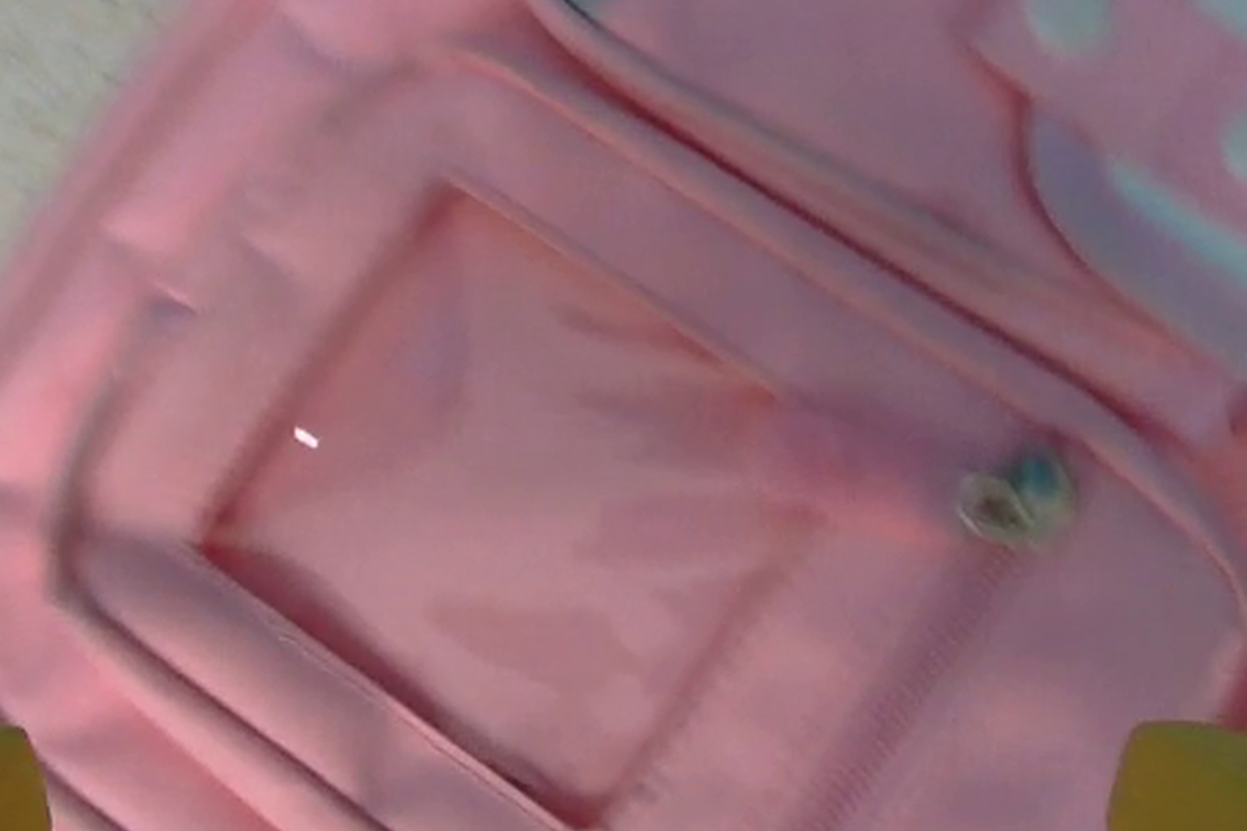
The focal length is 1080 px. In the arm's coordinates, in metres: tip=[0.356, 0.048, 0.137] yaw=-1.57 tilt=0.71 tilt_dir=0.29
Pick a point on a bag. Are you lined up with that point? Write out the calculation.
Bag: pixel (583, 531)
Where the gripper would land, going straight down: (678, 710)
Error right in the image ≈ -0.013 m
Error up in the image ≈ 0.025 m
Image right, in the arm's axes = (cos(yaw), sin(yaw)) = (cos(-1.57), sin(-1.57)) = (0.001, -1.000)
Image up, in the arm's axes = (-sin(yaw), cos(yaw)) = (1.000, 0.001)
Move = error right · image right + error up · image up = -0.013 · (0.001, -1.000) + 0.025 · (1.000, 0.001) = (0.025, 0.013) m
New position = tip + move = (0.356, 0.048) + (0.025, 0.013) = (0.381, 0.061) m
Length of the move = √(0.025² + 0.013²) = 0.028 m
Lined up (within 0.02 m)? 0.028 ≥ 0.02, so no
